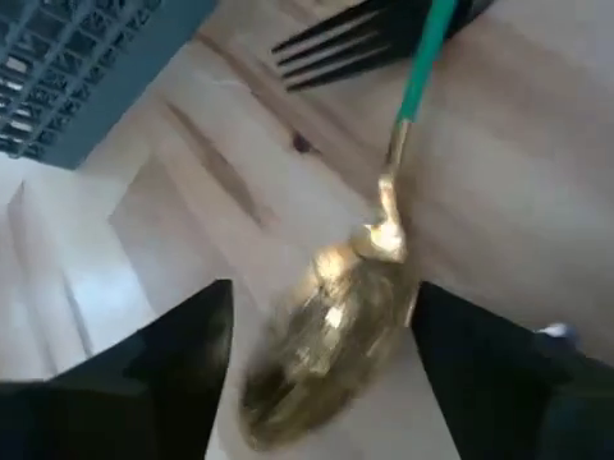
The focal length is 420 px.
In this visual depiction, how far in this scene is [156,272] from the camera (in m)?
0.175

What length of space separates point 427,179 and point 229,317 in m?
0.066

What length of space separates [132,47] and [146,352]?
6.48 inches

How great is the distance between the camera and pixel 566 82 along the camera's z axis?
0.103 meters

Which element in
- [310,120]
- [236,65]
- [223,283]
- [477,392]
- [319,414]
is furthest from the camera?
[236,65]

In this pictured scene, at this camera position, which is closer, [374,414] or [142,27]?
[374,414]

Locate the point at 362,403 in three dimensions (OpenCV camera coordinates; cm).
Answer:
(1.6, 4.9, 11.9)

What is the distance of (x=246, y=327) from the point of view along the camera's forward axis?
0.144 metres

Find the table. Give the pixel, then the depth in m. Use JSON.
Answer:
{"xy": [596, 192], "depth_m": 0.097}

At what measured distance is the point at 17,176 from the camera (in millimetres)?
269

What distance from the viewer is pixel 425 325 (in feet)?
0.325

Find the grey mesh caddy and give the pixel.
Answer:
(21,64)

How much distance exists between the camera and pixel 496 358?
0.237ft

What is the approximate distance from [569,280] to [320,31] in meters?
0.106

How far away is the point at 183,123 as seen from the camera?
0.595ft

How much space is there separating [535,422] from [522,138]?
70mm

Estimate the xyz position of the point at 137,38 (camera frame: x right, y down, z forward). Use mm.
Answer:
(-76, -85, 181)

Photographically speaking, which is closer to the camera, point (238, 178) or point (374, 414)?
point (374, 414)

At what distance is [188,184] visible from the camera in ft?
0.566

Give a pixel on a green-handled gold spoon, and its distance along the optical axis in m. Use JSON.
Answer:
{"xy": [342, 318], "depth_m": 0.118}
